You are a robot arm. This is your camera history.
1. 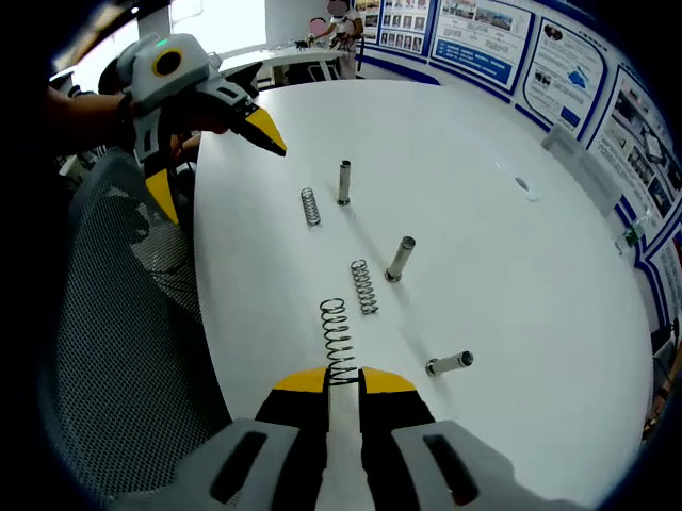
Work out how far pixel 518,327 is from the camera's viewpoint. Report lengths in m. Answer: approximately 0.195 m
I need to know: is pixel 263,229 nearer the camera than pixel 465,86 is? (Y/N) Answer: Y
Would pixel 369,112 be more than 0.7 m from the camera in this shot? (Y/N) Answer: N
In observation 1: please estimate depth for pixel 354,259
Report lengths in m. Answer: approximately 0.231 m
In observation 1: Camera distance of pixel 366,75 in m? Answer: approximately 2.846 m
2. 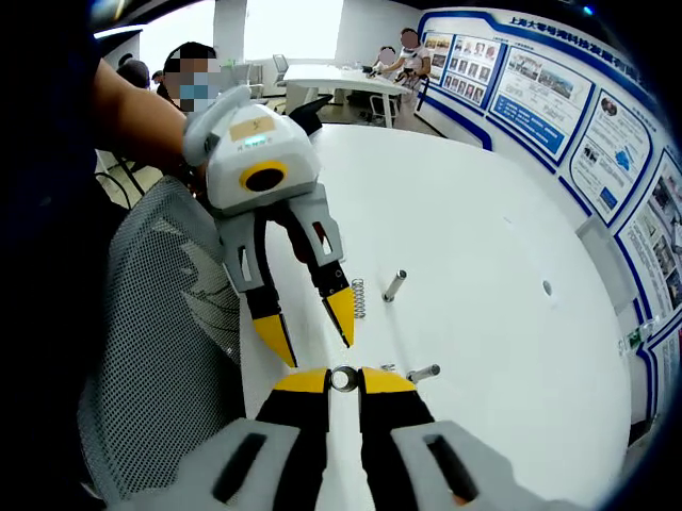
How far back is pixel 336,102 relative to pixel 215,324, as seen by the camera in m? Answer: approximately 2.853 m
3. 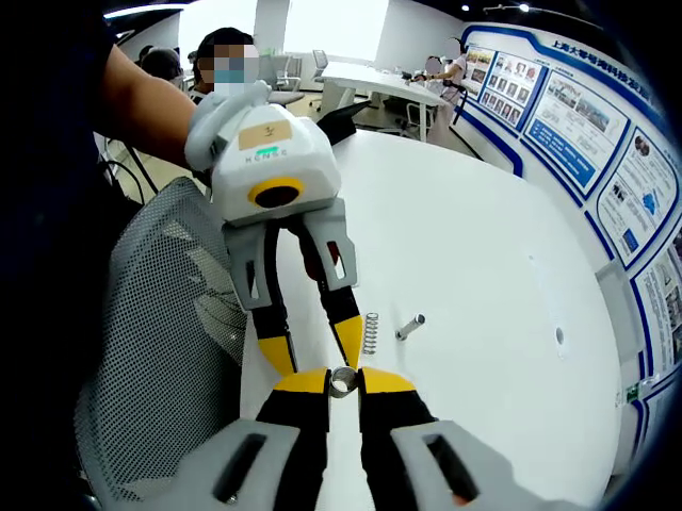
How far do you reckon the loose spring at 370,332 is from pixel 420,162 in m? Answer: approximately 0.501 m
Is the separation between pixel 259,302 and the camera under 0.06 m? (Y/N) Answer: N
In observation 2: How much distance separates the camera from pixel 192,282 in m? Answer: approximately 0.222 m
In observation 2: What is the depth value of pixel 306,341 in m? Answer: approximately 0.249 m
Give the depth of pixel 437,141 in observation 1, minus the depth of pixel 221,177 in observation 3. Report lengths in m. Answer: 0.307 m
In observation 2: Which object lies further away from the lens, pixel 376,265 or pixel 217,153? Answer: pixel 376,265
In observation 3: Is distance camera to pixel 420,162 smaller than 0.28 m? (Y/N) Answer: N
